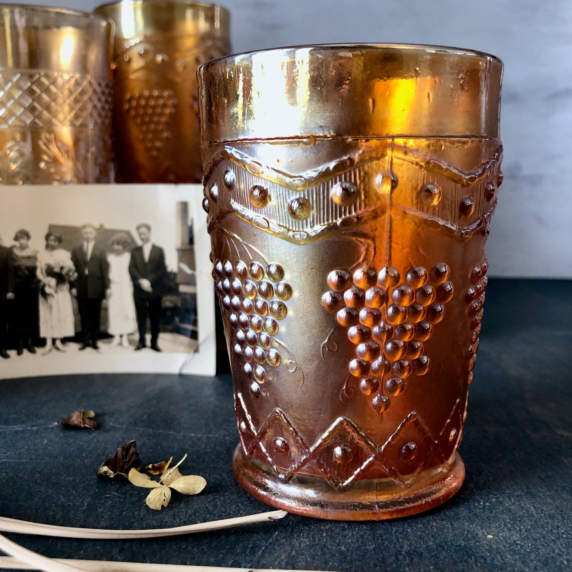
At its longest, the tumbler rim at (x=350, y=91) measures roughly 7 centimeters.
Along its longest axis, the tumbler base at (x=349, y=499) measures 5 centimeters.
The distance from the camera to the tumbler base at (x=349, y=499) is 22 centimeters.
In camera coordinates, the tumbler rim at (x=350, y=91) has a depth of 20 centimeters.
